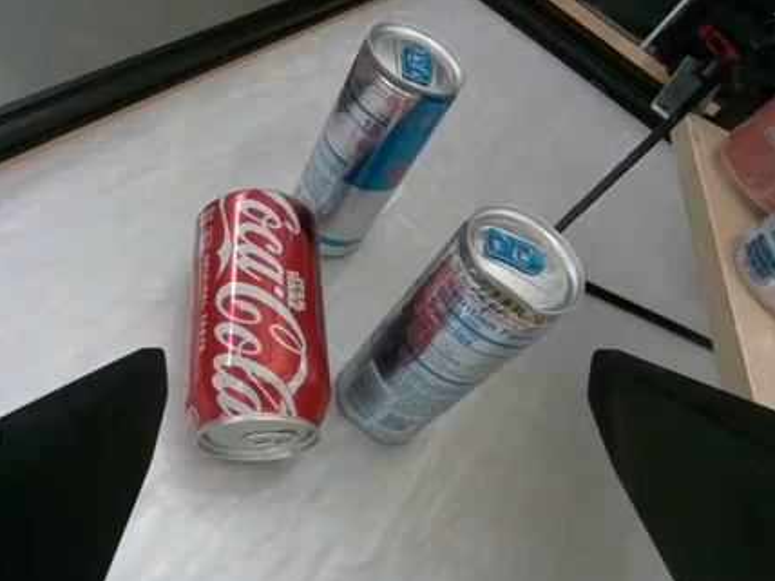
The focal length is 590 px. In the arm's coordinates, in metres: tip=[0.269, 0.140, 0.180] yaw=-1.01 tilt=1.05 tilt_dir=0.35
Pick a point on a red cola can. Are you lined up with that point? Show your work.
Red cola can: at (258, 330)
Where the gripper would land if lowered straight down: (194, 570)
Offset right in the image ≈ 0.004 m
Offset up in the image ≈ 0.080 m
Image right, in the arm's axes = (cos(yaw), sin(yaw)) = (cos(-1.01), sin(-1.01)) = (0.532, -0.847)
Image up, in the arm's axes = (-sin(yaw), cos(yaw)) = (0.847, 0.532)
Move = offset right * image right + offset up * image up = 0.004 * (0.532, -0.847) + 0.080 * (0.847, 0.532) = (0.070, 0.039) m
New position = tip + move = (0.269, 0.140) + (0.070, 0.039) = (0.339, 0.179) m
Length of the move = sqrt(0.070^2 + 0.039^2) = 0.080 m
Lined up (within 0.02 m)? 0.080 >= 0.02, so no
